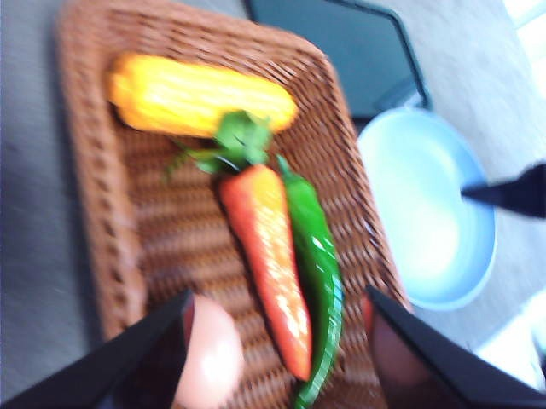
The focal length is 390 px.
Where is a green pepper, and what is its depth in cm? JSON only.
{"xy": [313, 243], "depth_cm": 27.0}
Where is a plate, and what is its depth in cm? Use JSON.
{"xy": [420, 164], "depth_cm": 45.8}
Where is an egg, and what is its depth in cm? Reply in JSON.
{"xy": [215, 361], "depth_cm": 19.5}
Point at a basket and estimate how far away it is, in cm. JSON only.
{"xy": [162, 240], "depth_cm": 24.0}
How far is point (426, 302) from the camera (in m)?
0.368
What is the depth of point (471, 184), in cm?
46.5
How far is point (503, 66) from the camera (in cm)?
75.2
